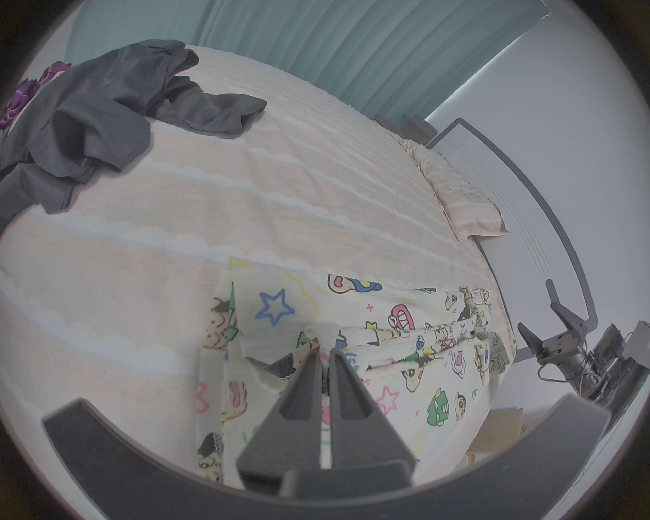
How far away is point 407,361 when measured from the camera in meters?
0.153

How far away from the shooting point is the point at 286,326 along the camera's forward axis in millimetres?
111

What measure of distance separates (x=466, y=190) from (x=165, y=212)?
3.440ft

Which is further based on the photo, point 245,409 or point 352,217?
point 352,217

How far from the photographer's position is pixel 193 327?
8.8cm

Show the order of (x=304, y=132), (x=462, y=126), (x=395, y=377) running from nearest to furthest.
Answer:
(x=395, y=377)
(x=304, y=132)
(x=462, y=126)

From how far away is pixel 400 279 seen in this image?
224mm

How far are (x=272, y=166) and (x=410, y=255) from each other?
0.789 ft

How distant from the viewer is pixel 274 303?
112 mm

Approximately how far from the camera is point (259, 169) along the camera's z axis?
0.179m

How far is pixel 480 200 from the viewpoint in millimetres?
649

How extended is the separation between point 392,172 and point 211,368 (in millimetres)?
554

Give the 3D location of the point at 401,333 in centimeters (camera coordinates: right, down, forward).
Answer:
(7.7, 7.4, 16.2)

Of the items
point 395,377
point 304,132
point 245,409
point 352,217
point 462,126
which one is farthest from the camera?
point 462,126

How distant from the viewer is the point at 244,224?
13.9 centimetres

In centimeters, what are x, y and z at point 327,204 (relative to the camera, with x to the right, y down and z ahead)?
(0.2, -6.8, 21.1)

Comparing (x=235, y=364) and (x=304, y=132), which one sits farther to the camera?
(x=304, y=132)

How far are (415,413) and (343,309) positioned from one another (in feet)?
0.434

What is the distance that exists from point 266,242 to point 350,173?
0.229 m

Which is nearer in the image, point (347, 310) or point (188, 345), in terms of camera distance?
point (188, 345)

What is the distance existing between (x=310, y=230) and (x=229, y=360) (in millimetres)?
132

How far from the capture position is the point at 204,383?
0.077 m

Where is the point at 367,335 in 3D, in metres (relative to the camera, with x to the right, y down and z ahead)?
(0.034, 0.061, 0.133)
